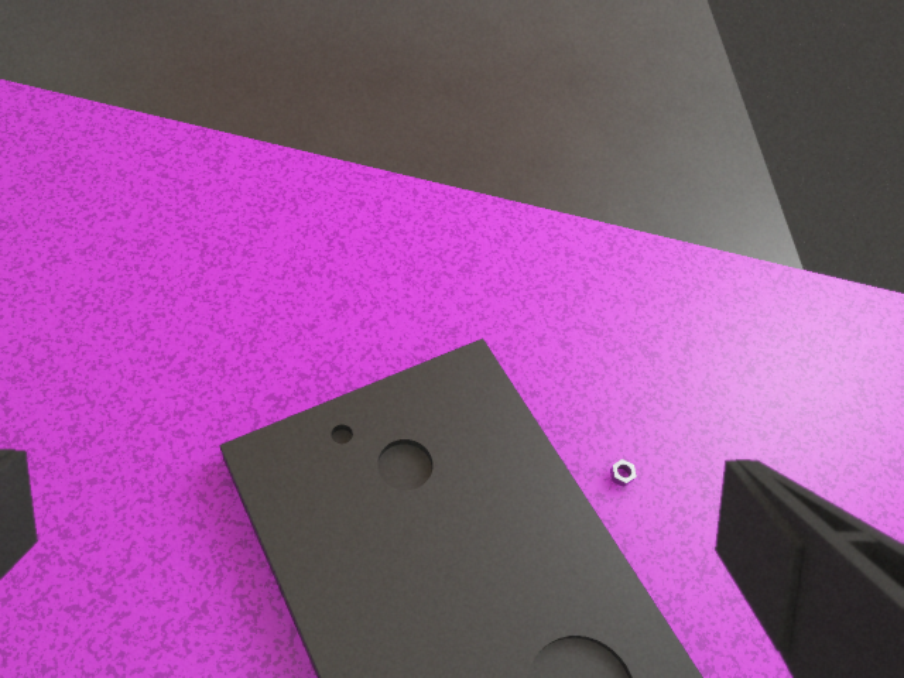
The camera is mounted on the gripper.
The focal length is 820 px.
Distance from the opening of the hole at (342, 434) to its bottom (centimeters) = 0.5
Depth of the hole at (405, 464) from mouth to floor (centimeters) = 0.5
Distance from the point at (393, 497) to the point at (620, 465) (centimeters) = 10.3
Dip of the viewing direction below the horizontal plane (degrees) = 56
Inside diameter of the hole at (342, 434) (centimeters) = 0.9
